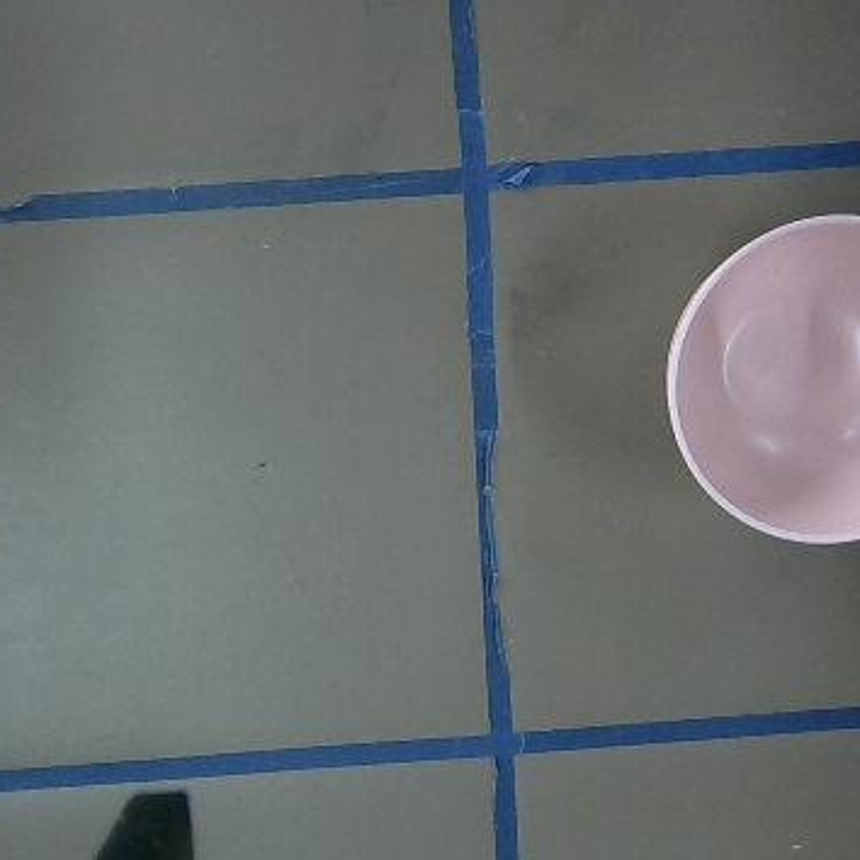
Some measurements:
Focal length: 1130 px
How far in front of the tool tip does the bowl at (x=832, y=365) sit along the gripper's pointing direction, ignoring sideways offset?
11.9 inches in the pointing direction.
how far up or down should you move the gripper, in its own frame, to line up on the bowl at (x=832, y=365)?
The gripper should go 1.7 inches up.
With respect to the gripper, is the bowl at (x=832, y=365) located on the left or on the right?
Pretty sure it's right.
